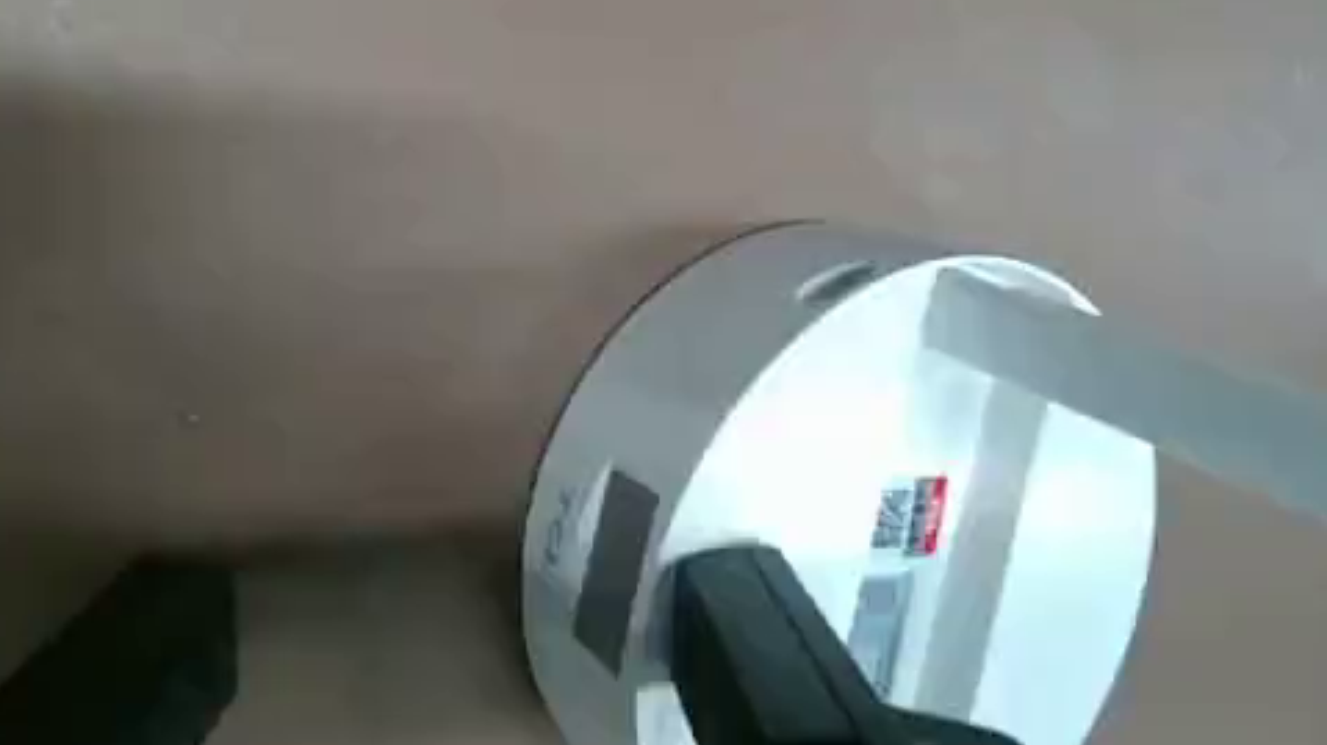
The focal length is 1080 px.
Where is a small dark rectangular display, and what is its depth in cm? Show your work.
Position in the image: (630, 505)
Endpoints: (595, 651), (633, 480)
Apparent span = √((633 − 595)² + (651 − 480)²) = 175 px
Physical span ≈ 2.6 cm
Distance = focal length × physical span ÷ apparent span = 1080 × 2.6 ÷ 175 = 16.0 cm
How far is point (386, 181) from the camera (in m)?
0.163
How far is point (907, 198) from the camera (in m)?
0.213
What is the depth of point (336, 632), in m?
0.170
